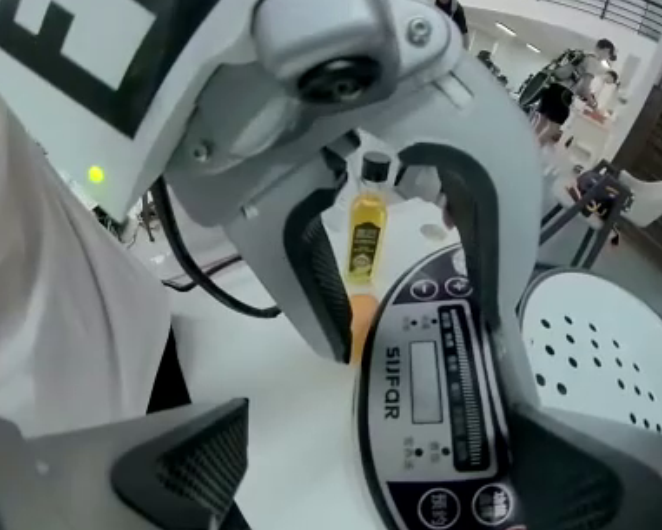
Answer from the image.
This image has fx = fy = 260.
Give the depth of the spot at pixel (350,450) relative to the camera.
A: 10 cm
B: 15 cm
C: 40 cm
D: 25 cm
D
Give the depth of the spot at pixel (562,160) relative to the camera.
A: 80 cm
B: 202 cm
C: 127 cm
B
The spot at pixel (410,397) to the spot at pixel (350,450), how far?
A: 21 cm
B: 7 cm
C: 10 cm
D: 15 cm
A
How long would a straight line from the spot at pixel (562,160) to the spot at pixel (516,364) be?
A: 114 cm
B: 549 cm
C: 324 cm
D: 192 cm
C
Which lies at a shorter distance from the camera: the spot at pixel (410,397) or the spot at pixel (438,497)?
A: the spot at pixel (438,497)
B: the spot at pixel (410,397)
A
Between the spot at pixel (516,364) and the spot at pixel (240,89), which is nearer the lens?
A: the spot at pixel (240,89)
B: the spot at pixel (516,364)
A
